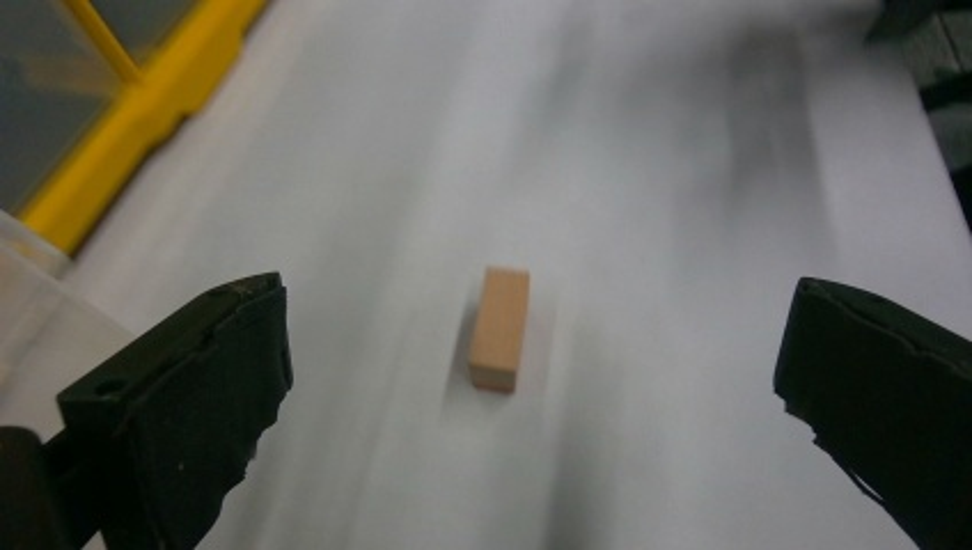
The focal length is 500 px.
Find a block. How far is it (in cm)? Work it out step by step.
Position in the image: (500, 331)
Edges: (476, 326), (524, 333)
Size in the image = sqrt((524 - 476)^2 + (333 - 326)^2) = 49 px
True size: about 1.5 cm
Depth = focal length * true size / size in the image = 500 * 1.5 / 49 = 15.3 cm
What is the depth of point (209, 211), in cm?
21.4
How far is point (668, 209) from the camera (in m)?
0.212
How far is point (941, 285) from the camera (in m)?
0.191
